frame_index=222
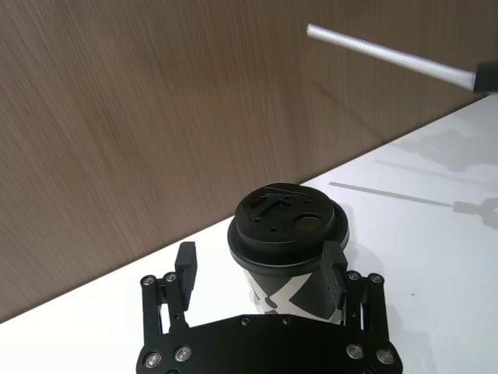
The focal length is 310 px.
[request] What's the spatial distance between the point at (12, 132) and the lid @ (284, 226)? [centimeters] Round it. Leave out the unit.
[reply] 26
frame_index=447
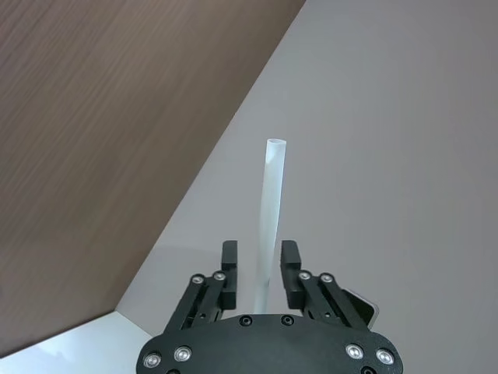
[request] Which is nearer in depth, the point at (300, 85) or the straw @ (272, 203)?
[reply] straw @ (272, 203)
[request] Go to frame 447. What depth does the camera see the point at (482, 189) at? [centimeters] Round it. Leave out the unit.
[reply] 65
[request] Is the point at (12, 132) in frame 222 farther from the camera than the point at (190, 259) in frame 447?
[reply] No
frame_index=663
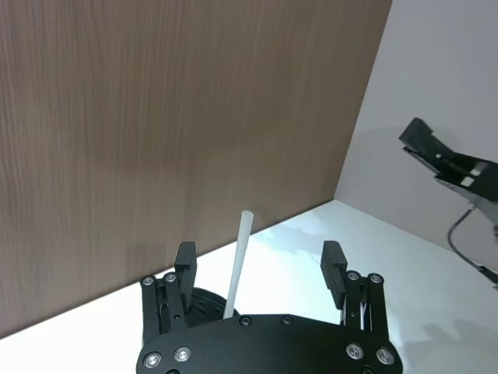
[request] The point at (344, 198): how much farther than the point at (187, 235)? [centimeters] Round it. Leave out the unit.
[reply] 39
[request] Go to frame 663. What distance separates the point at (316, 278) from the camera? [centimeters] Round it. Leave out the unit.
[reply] 53
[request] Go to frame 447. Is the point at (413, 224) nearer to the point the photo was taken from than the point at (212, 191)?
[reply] Yes
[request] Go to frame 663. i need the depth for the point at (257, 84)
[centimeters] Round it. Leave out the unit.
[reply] 47
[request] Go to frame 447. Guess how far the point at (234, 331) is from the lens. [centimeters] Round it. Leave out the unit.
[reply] 11
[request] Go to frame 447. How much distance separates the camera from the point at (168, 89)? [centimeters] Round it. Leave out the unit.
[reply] 49
